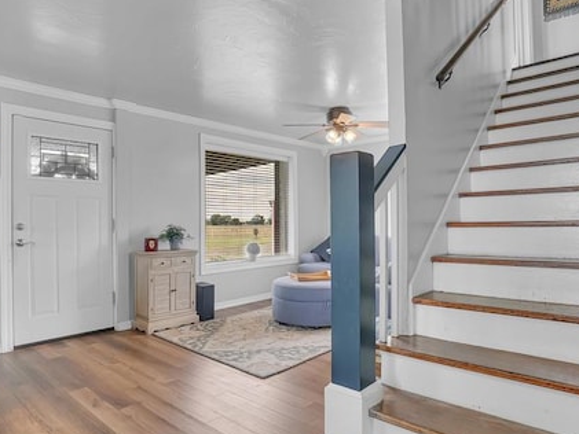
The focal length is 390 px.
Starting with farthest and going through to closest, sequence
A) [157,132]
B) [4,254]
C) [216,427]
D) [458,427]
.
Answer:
1. [157,132]
2. [4,254]
3. [216,427]
4. [458,427]

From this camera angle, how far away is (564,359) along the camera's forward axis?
4.79 feet

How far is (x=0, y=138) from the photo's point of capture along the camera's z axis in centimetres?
322

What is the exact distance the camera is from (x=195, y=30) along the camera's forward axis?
260 cm

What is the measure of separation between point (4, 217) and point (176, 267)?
1.59 m

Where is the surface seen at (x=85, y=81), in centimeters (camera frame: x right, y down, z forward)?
(-182, -121, 338)

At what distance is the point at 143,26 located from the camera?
2511 mm

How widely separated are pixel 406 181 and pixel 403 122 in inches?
11.2

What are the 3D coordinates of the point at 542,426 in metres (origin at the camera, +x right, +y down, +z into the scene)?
(0.81, 0.68, 1.30)

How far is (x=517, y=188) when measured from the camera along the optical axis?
2267 mm

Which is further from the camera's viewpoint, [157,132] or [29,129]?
[157,132]

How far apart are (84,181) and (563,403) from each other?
3.92 meters

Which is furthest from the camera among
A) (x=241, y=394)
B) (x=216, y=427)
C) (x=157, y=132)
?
(x=157, y=132)

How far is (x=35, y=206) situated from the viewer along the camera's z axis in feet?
11.2

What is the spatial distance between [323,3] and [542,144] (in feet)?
5.01

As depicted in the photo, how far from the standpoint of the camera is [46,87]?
11.3ft

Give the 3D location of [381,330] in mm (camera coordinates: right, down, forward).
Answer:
(400, 500, 1736)

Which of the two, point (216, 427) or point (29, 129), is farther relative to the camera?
point (29, 129)

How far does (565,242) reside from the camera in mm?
1847

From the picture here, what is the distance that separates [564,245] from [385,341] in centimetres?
94

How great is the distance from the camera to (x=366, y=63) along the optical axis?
3.29 meters

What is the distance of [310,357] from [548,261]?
189cm

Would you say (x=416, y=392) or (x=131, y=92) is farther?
(x=131, y=92)
